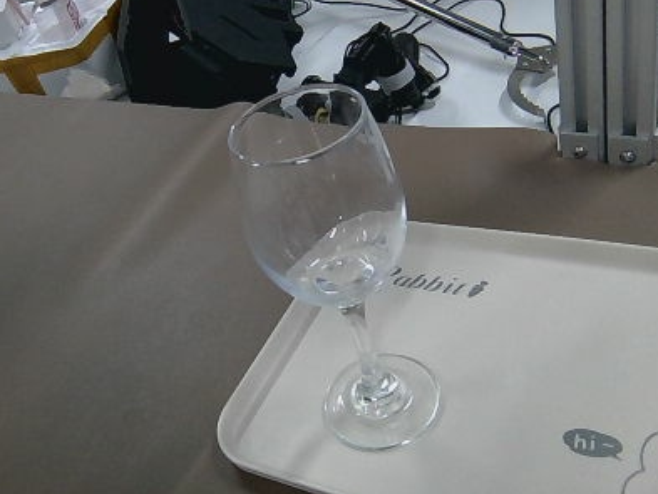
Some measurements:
- How far is the surface at [243, 385] from where the picture was taken (centimetres)?
- 48.5 centimetres.
- How far does the surface at [251, 57] sit from the surface at [243, 385] (centimetres)?
- 48.5 centimetres.
- How far away does the surface at [362, 240] sit from the point where this was shot (centimetres)?
- 34.9 centimetres.
